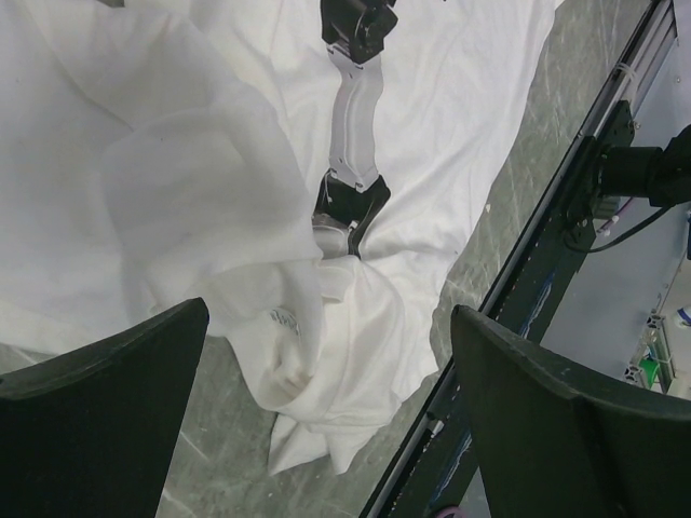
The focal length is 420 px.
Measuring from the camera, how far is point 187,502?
278 mm

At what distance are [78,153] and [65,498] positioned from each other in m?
0.171

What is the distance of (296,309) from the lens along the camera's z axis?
0.779ft

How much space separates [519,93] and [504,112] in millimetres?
31

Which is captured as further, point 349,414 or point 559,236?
point 559,236

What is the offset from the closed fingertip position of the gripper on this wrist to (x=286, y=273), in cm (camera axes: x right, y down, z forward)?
(-2.3, -1.2, 6.7)

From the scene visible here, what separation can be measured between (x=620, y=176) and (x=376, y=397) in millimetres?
432

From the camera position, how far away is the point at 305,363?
0.912 feet

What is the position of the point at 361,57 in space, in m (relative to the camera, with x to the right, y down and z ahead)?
(0.012, -0.141, 0.290)

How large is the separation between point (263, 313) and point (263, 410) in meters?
0.085

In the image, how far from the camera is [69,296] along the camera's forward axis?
0.206 m

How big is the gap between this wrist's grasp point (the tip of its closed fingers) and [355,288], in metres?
0.156

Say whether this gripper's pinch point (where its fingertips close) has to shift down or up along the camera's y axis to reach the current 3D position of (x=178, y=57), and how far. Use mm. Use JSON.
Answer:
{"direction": "up", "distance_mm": 107}

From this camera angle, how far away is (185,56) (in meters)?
0.180

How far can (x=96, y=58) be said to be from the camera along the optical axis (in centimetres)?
19.3

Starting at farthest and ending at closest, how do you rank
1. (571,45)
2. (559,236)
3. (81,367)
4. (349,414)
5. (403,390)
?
(559,236), (571,45), (403,390), (349,414), (81,367)

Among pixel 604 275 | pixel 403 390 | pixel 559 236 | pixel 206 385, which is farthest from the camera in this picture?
pixel 604 275

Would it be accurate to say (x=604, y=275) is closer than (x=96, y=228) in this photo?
No

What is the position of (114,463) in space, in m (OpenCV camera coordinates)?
(-0.050, 0.044, 0.092)

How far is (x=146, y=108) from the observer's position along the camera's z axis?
0.205 m

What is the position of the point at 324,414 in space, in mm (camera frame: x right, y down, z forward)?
(-13, 103, 283)

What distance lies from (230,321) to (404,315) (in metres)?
0.148

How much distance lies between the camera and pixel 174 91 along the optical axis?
0.187 m

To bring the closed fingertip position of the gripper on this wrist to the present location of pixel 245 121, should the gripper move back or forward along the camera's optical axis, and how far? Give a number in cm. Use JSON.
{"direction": "forward", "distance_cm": 2.0}

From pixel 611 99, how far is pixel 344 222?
1.523 feet

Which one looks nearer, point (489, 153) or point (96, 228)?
point (96, 228)

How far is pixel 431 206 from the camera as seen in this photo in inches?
14.31
